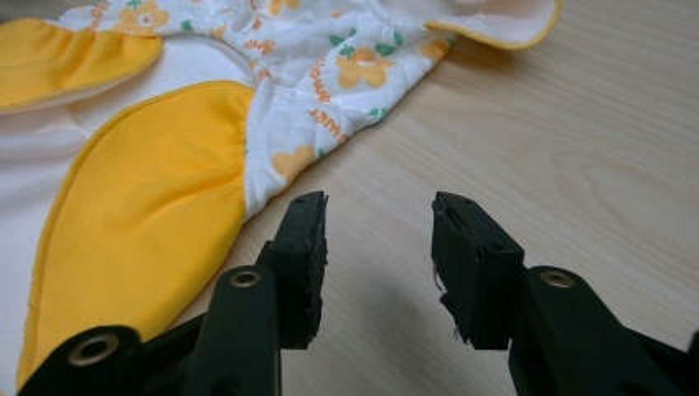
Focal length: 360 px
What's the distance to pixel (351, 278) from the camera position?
Approximately 13.1 centimeters

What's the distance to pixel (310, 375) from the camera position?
Approximately 11.5 centimeters

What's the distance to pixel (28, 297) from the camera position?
Approximately 12.6 centimeters

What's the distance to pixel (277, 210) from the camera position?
Approximately 14.7 centimeters

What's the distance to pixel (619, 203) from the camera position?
Approximately 14.4 centimeters

